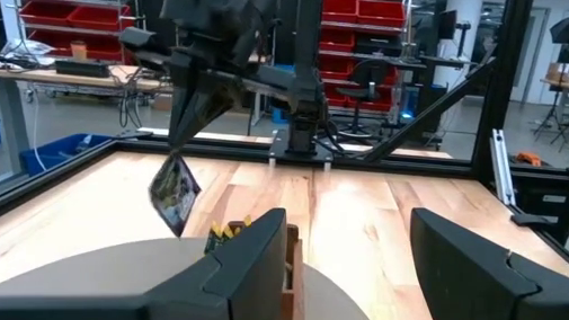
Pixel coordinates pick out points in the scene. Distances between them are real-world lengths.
[request] how far the point at (479, 47) from the point at (485, 287)
[reply] approximately 493.9 centimeters
[request] Depth of the point at (485, 287) from the viewer?
[reply] approximately 6.4 centimeters
[request] From where this photo was taken, how far away is the point at (496, 65)?
[reply] approximately 62.1 centimeters
[request] In this picture, how far from the camera is the point at (479, 47)?
[reply] approximately 420.2 centimeters
[request] closest to cam between the point at (383, 280) and the point at (340, 89)?
[reply] the point at (383, 280)
[request] camera to the point at (277, 291) longer than camera to the point at (142, 183)?
[reply] no
[request] In the actual world, the point at (383, 280) is how far from the point at (496, 65)?
[reply] approximately 46.8 centimeters
